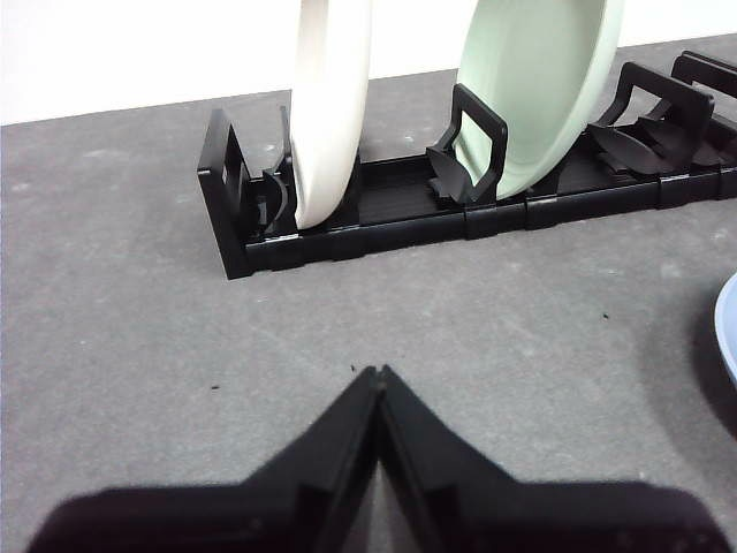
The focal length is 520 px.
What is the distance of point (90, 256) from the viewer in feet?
1.272

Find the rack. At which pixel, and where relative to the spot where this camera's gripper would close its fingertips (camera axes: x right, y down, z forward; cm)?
(380, 225), offset (0.1, -6.6, 23.5)

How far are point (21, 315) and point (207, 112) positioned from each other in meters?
0.390

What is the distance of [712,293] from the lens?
1.010ft

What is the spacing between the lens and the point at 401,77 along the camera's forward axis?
0.718 meters

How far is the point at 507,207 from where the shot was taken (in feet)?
1.195

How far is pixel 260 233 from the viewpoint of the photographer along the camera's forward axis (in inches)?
14.02

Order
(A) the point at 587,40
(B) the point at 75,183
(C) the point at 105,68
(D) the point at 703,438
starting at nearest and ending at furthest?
1. (D) the point at 703,438
2. (A) the point at 587,40
3. (B) the point at 75,183
4. (C) the point at 105,68

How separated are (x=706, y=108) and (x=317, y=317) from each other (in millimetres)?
299

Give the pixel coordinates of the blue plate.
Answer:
(728, 334)

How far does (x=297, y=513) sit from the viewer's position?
55 mm

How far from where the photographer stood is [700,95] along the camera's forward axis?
0.363 metres

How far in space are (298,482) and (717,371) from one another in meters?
0.257

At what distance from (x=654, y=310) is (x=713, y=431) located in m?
0.083

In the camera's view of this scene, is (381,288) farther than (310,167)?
Yes

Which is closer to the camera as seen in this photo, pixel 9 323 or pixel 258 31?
pixel 9 323

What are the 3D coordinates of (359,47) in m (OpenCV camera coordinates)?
(-0.009, -0.114, 0.261)

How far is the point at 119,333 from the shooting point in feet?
1.028

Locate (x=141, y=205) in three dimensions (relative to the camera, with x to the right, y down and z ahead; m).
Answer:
(-0.203, -0.062, 0.452)
